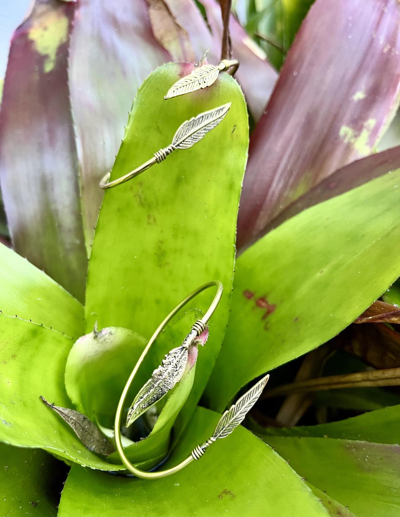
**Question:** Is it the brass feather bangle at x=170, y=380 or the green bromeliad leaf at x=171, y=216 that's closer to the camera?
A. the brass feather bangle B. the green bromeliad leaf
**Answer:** A

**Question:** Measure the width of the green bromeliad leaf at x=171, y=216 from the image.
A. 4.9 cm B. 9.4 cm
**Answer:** A

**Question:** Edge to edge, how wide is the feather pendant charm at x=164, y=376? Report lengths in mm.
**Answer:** 8 mm

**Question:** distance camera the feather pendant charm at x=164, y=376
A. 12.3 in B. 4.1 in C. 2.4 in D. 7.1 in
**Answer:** D

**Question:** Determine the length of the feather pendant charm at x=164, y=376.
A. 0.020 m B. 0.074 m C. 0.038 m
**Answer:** C

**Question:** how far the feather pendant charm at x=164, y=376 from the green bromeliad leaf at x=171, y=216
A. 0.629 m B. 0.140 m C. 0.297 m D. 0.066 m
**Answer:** D

